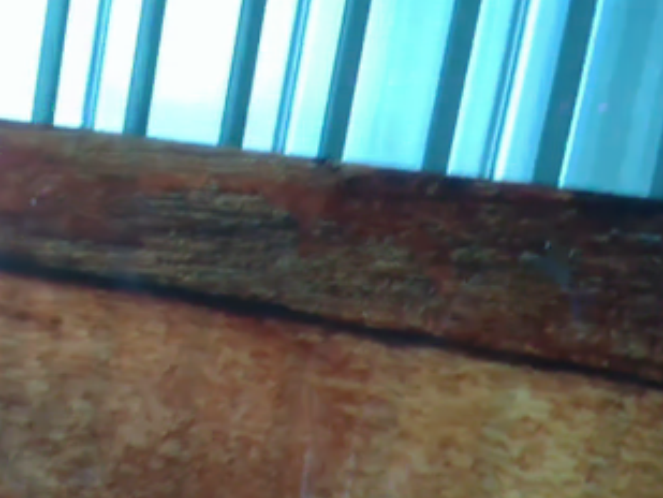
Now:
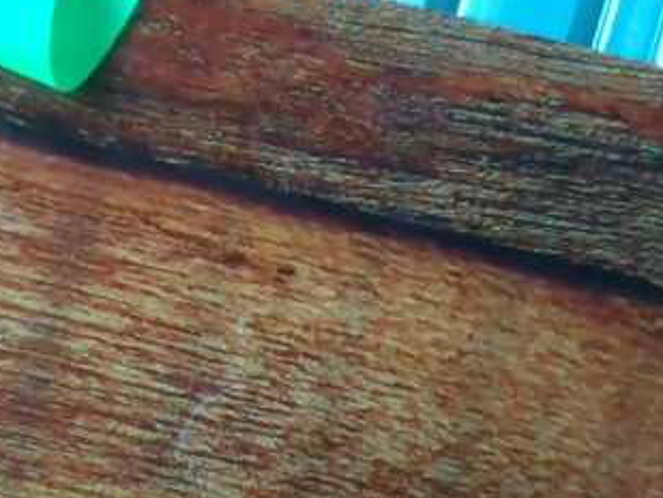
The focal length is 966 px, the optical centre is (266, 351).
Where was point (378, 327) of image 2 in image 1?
[118, 353]
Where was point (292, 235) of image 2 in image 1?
[57, 295]
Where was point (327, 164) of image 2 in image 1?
[73, 245]
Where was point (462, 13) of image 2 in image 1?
[148, 135]
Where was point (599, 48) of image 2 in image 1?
[243, 146]
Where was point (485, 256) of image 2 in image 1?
[183, 298]
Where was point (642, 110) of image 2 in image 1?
[273, 186]
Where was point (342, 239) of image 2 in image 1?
[89, 295]
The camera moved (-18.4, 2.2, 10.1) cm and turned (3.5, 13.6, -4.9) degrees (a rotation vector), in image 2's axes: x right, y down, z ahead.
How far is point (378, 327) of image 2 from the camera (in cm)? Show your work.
Same point in image 1: (118, 353)
Lens distortion: small
Corrected for the turn = (118, 353) rotated by (-3.5, -13.6, 4.9) degrees = (-133, 391)
Parallax in x = -133 − 378 = -511 px
Pixels from centre = -133 − 266 = -399 px
Depth = (focal length × move right − pixels from centre × move ahead) / parallax = (966 × (-18.4) − (-399) × 10.1) / (-511) = (-17774.4 − (-4029.9)) / (-511) = -13744.5 / (-511) = 26.9 cm
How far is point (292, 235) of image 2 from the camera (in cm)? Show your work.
Same point in image 1: (57, 295)
Lens distortion: small
Corrected for the turn = (57, 295) rotated by (-3.5, -13.6, 4.9) degrees = (-196, 323)
Parallax in x = -196 − 292 = -488 px
Pixels from centre = -196 − 266 = -462 px
Depth = (focal length × move right − pixels from centre × move ahead) / parallax = (966 × (-18.4) − (-462) × 10.1) / (-488) = (-17774.4 − (-4666.2)) / (-488) = -13108.2 / (-488) = 26.9 cm
